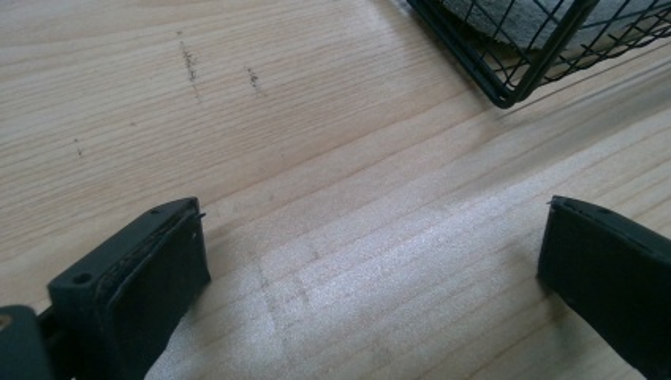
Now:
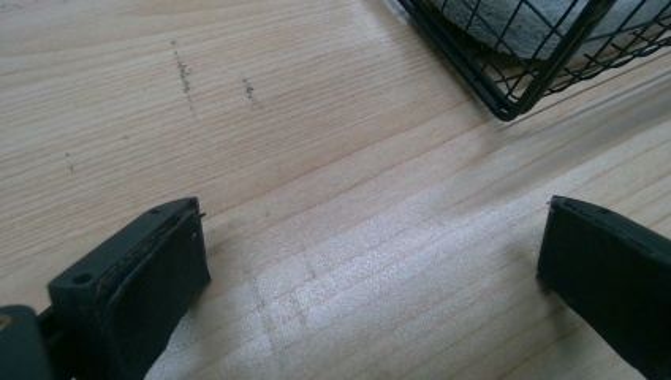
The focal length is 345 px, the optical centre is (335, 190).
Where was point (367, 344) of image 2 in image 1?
[369, 322]
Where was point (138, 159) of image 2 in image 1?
[145, 144]
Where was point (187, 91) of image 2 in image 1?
[193, 79]
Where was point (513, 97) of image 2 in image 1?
[511, 85]
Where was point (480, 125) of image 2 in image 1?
[479, 114]
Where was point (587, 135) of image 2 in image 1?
[585, 123]
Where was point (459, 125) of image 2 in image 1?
[459, 114]
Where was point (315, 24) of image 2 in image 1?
[318, 16]
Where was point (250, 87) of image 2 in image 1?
[255, 76]
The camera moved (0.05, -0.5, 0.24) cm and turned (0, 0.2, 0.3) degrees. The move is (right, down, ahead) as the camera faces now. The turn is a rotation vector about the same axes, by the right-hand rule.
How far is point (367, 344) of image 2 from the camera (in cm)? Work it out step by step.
In image 1: (369, 322)
Lens distortion: small
Without the rotation = (369, 322) rotated by (0, -0.2, -0.3) degrees = (368, 322)
Disparity in y = 322 - 344 = -22 px
Pixels from centre = 322 - 190 = 132 px
Depth = (focal length * move down - pixels from centre * move ahead) / disparity = (345 * (-0.5) - 132 * 0.24) / (-22) = (-172.5 - 31.68) / (-22) = -204.18 / (-22) = 9.3 cm
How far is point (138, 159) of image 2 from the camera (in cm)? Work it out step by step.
In image 1: (145, 144)
Lens distortion: small
Without the rotation = (145, 144) rotated by (0, -0.2, -0.3) degrees = (143, 145)
Disparity in y = 145 - 159 = -14 px
Pixels from centre = 145 - 190 = -45 px
Depth = (focal length * move down - pixels from centre * move ahead) / disparity = (345 * (-0.5) - (-45) * 0.24) / (-14) = (-172.5 - (-10.8)) / (-14) = -161.7 / (-14) = 11.5 cm
